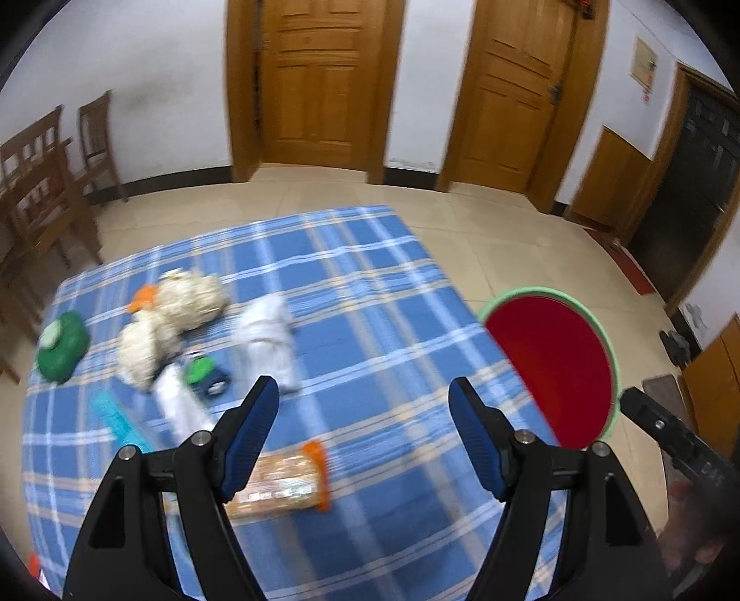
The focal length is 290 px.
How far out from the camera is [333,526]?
5.83 inches

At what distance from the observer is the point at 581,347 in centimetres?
34.4

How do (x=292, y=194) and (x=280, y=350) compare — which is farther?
(x=292, y=194)

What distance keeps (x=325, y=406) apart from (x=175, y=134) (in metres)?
2.014

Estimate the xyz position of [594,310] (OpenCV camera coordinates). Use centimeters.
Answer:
(120.0, 2.8, 115.0)

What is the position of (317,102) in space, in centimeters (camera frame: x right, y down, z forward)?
(-32.3, -132.4, 149.2)

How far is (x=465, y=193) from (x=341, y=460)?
1.958 m

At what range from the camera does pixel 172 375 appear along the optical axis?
0.179 meters

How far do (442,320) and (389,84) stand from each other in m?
1.547

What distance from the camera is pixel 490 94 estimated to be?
137.4 cm

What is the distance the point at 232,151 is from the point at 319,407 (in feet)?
5.994

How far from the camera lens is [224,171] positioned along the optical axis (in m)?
1.559

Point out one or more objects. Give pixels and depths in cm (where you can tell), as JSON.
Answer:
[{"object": "floor", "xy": [532, 241], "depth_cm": 149.1}, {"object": "orange snack packet", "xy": [287, 486], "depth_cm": 14.7}, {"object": "blue plaid cloth", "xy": [361, 296], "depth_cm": 28.7}, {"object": "green lid", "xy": [63, 347]}]

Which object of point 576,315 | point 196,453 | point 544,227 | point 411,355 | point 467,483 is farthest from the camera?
point 544,227

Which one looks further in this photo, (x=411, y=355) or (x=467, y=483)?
(x=411, y=355)

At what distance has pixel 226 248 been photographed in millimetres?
321

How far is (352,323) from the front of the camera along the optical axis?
0.263 m

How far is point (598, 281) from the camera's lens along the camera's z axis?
4.386 ft
